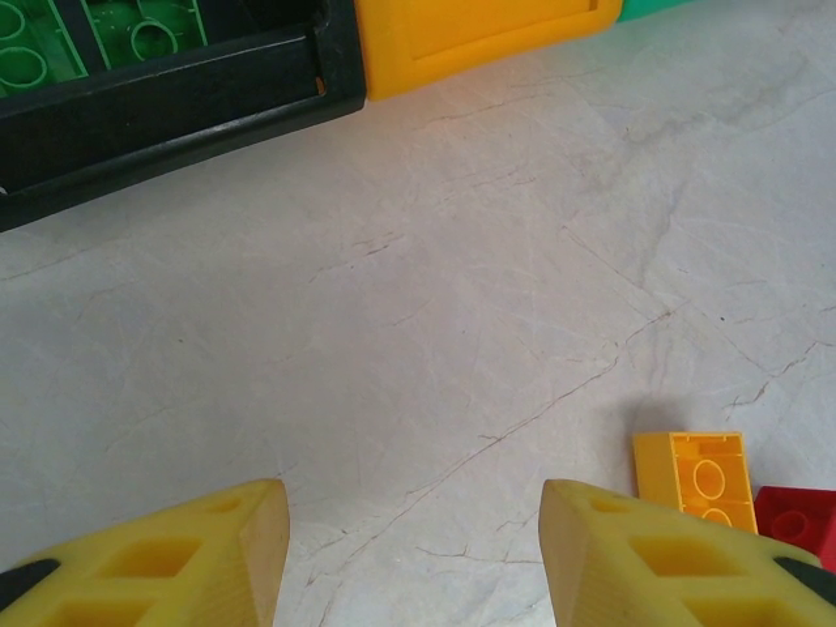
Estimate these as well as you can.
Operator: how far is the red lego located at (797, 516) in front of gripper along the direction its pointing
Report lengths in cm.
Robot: 6.2
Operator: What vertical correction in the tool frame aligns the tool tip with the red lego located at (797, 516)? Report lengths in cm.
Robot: down by 7.1
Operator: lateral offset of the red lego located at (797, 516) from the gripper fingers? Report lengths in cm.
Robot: right by 13.7
